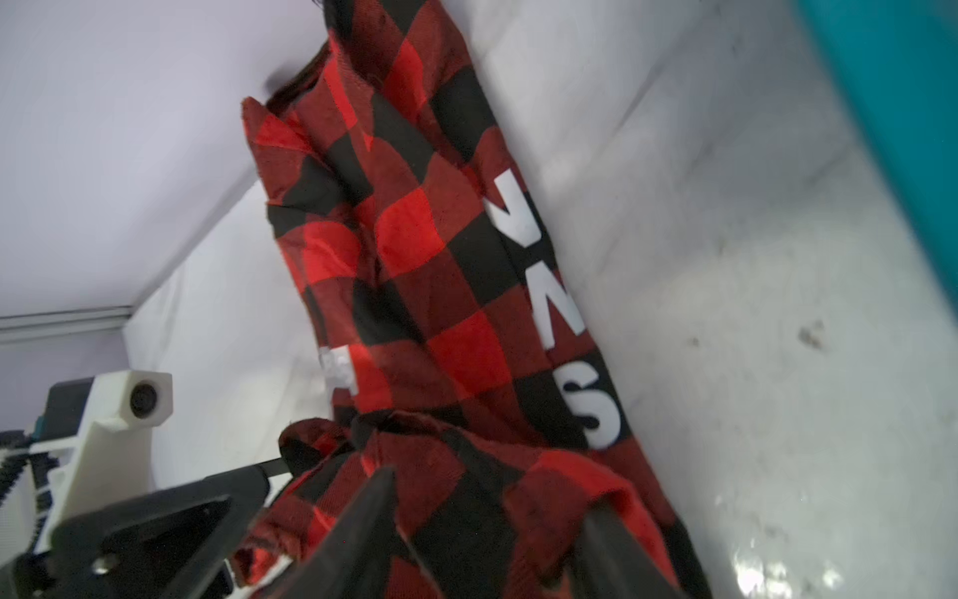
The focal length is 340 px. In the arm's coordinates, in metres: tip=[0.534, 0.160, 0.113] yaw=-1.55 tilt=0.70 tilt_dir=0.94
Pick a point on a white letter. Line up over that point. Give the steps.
White letter: at (590, 402)
Spot straight below the gripper: (557, 400)
Error right in the picture: about 0.014 m
Error up in the picture: about 0.001 m
Picture right, in the arm's axes = (cos(yaw), sin(yaw)) = (cos(-1.55), sin(-1.55)) = (0.021, -1.000)
Picture up, in the arm's axes = (-sin(yaw), cos(yaw)) = (1.000, 0.021)
Move = error right * picture right + error up * picture up = 0.014 * (0.021, -1.000) + 0.001 * (1.000, 0.021) = (0.001, -0.014) m
Target = tip + move = (0.534, 0.160) + (0.001, -0.014) = (0.535, 0.146) m
Distance to move = sqrt(0.001^2 + (-0.014)^2) = 0.014 m
Already lined up (within 0.02 m)? 0.014 < 0.02, so yes
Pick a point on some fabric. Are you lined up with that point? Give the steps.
Fabric: at (477, 400)
Spot straight below the gripper: (557, 400)
Error right in the picture: about -0.038 m
Error up in the picture: about -0.005 m
Picture right, in the arm's axes = (cos(yaw), sin(yaw)) = (cos(-1.55), sin(-1.55)) = (0.021, -1.000)
Picture up, in the arm's axes = (-sin(yaw), cos(yaw)) = (1.000, 0.021)
Move = error right * picture right + error up * picture up = -0.038 * (0.021, -1.000) + (-0.005) * (1.000, 0.021) = (-0.006, 0.038) m
Target = tip + move = (0.534, 0.160) + (-0.006, 0.038) = (0.528, 0.198) m
Distance to move = sqrt((-0.006)^2 + 0.038^2) = 0.038 m
Lined up (within 0.02 m)? 0.038 >= 0.02, so no
